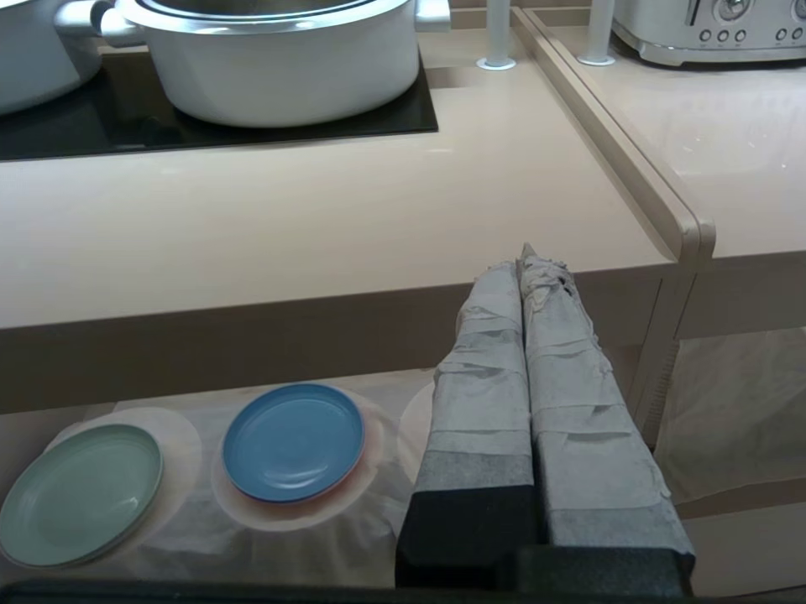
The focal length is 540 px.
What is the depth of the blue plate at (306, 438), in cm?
71.1
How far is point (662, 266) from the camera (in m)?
0.425
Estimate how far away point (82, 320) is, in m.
0.376
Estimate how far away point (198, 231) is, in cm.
45.8
